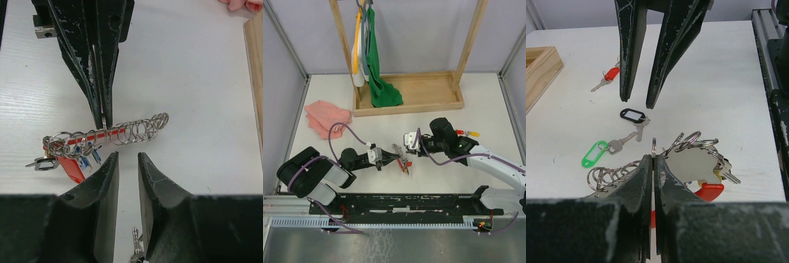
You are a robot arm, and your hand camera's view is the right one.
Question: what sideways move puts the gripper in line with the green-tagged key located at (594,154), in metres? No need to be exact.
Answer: Left 0.09 metres

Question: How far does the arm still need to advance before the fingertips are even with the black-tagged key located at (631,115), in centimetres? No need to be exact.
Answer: Around 17 centimetres

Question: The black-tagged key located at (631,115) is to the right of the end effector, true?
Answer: No

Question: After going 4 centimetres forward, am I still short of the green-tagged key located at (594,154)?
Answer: Yes

